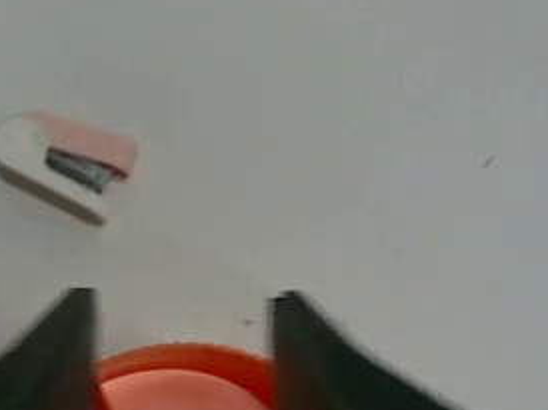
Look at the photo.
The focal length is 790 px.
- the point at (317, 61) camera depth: 44 centimetres
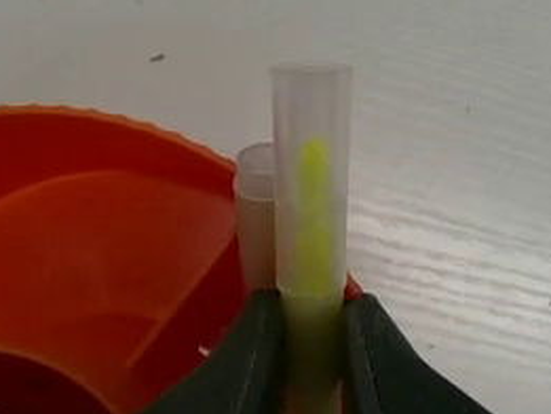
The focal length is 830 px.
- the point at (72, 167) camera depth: 22 centimetres
